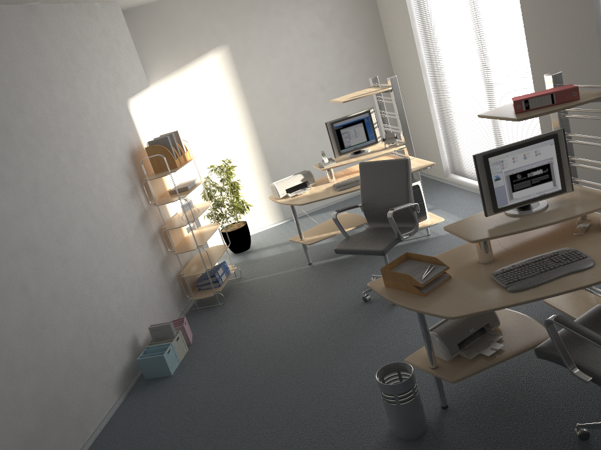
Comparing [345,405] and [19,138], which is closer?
[345,405]

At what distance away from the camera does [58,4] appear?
4.79 meters

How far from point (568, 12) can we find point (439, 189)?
298 centimetres

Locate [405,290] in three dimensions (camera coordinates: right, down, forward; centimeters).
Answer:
(58, 37, 321)

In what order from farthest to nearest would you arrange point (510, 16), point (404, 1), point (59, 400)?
1. point (404, 1)
2. point (510, 16)
3. point (59, 400)

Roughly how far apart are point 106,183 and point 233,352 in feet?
5.86

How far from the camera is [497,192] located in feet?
10.8

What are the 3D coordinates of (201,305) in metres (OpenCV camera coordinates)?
(-0.99, 0.80, 5.80)

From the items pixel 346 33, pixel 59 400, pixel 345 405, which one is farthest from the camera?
pixel 346 33

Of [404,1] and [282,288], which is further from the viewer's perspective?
[404,1]

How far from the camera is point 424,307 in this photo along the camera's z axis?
2995 mm

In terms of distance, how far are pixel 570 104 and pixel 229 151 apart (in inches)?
189

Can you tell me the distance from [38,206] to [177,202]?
2.08m

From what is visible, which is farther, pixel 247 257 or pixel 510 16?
pixel 247 257

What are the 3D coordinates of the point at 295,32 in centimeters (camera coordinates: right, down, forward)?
(-6, -235, 707)

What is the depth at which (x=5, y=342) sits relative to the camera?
3549mm

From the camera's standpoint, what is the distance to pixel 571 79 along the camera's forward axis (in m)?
4.48

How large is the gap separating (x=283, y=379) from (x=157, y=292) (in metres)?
1.77

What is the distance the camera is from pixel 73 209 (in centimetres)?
443

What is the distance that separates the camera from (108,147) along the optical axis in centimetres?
506

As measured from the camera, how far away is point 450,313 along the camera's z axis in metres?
2.87

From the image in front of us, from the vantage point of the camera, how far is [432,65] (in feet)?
21.7

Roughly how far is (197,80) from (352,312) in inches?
144
